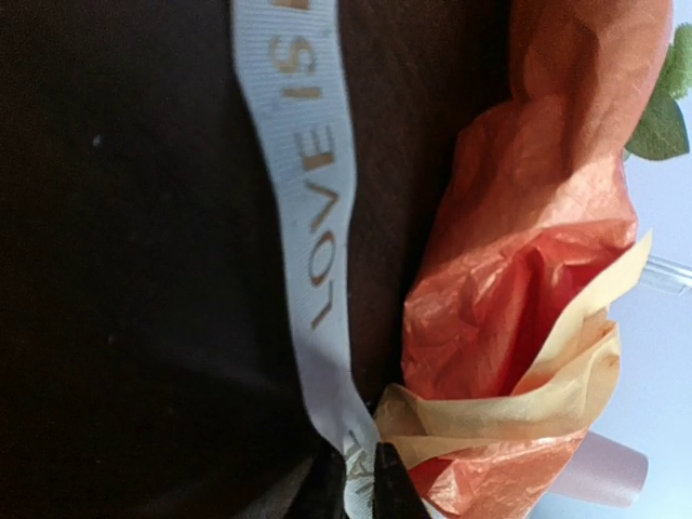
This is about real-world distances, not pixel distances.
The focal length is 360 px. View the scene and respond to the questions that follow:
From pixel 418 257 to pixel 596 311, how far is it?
2.55 inches

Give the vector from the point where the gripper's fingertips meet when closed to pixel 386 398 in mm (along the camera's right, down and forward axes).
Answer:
(10, -9, 26)

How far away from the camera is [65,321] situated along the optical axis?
35mm

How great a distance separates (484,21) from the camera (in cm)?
12.0

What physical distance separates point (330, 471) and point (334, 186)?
0.064 metres

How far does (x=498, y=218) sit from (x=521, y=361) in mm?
44

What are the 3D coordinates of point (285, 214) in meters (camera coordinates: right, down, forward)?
(-0.013, -0.010, 0.064)

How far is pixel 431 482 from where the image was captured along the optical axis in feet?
0.305

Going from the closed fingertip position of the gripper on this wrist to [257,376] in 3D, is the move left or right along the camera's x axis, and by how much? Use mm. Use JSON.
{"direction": "left", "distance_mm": 21}

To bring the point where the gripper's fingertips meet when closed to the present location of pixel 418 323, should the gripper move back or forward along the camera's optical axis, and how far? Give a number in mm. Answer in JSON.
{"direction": "forward", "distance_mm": 19}

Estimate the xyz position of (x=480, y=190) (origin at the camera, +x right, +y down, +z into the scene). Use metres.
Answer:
(0.034, -0.022, 0.094)

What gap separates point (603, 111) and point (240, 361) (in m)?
0.094

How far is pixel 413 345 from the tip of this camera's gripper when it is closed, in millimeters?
40

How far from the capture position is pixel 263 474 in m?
0.078

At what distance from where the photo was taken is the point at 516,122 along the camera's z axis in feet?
0.282

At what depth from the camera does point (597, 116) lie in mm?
65

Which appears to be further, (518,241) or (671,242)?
(671,242)

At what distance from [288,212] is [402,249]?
51 millimetres

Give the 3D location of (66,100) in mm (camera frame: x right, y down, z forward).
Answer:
(-32, -19, 29)

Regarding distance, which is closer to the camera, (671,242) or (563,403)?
(563,403)

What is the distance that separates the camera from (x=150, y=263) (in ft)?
0.147

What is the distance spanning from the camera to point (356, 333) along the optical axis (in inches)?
3.82

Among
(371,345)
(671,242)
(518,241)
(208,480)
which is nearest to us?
(208,480)

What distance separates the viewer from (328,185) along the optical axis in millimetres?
71

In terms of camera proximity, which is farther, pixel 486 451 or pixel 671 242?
pixel 671 242

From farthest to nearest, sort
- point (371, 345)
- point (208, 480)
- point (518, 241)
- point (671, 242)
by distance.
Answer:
point (671, 242) > point (371, 345) > point (518, 241) > point (208, 480)
